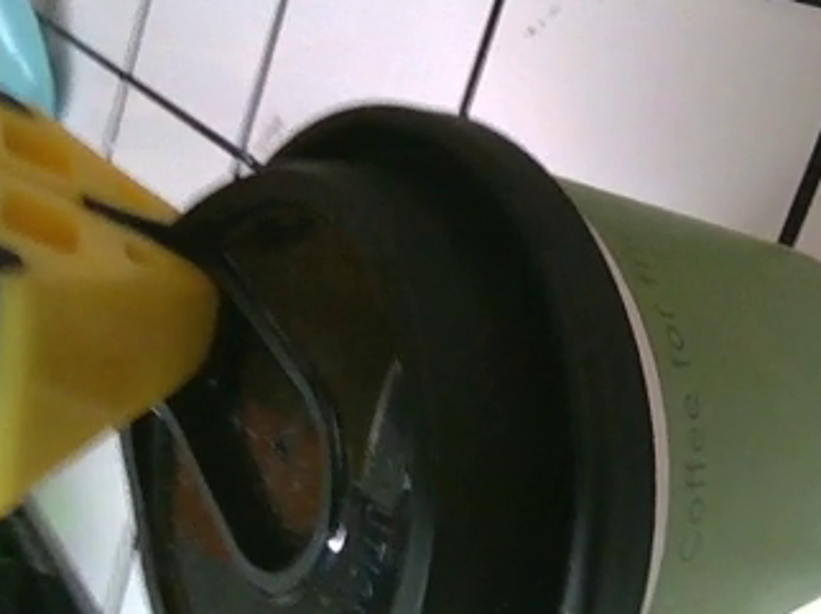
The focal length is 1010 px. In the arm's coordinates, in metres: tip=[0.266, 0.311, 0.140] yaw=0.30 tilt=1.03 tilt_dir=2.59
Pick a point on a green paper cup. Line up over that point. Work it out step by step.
Green paper cup: at (758, 401)
Spot straight below the gripper: (461, 529)
Offset right in the image ≈ 0.006 m
Offset up in the image ≈ 0.012 m
Image right, in the arm's axes = (cos(yaw), sin(yaw)) = (cos(0.30), sin(0.30)) = (0.955, 0.296)
Image up, in the arm's axes = (-sin(yaw), cos(yaw)) = (-0.296, 0.955)
Move = offset right × image right + offset up × image up = 0.006 × (0.955, 0.296) + 0.012 × (-0.296, 0.955) = (0.002, 0.013) m
Goal = tip + move = (0.266, 0.311) + (0.002, 0.013) = (0.268, 0.324) m
Length of the move = √(0.002² + 0.013²) = 0.013 m
Already lined up (within 0.02 m)? 0.013 < 0.02, so yes
